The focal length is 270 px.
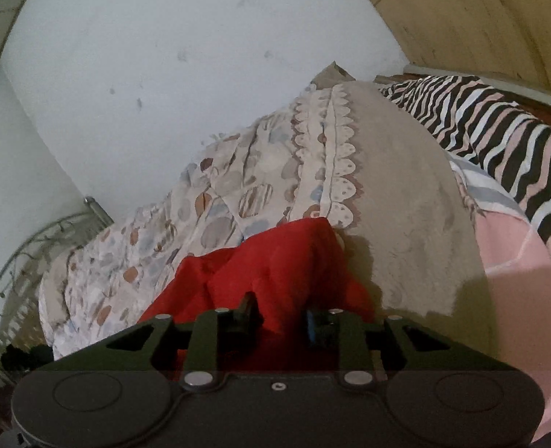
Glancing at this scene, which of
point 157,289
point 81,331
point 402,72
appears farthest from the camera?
point 402,72

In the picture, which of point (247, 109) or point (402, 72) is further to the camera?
point (247, 109)

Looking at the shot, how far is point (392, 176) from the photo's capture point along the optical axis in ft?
0.974

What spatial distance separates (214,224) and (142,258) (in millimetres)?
309

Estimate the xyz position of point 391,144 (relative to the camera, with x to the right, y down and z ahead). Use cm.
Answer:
(16.4, -11.4, 35.1)

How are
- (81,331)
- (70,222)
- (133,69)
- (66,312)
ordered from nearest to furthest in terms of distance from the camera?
(81,331)
(66,312)
(133,69)
(70,222)

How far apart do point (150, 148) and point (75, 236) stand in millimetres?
863

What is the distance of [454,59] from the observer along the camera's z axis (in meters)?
0.640

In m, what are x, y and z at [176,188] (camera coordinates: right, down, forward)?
(-0.273, -0.100, 0.720)

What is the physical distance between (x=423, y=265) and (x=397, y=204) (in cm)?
9.2

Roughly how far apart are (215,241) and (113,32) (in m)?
1.637

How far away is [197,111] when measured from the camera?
1.410 m

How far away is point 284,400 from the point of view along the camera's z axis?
48 mm

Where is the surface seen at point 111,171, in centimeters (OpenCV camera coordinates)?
(-118.3, -38.5, 168.9)

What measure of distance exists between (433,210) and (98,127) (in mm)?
1977

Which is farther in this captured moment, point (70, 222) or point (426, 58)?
point (70, 222)

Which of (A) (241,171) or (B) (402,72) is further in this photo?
(B) (402,72)

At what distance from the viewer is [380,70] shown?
3.776 ft

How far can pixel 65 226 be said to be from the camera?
1539mm

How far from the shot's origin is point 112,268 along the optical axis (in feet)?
2.427

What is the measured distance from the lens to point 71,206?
1662mm

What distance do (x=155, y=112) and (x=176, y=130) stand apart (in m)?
0.187

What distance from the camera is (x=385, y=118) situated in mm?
414
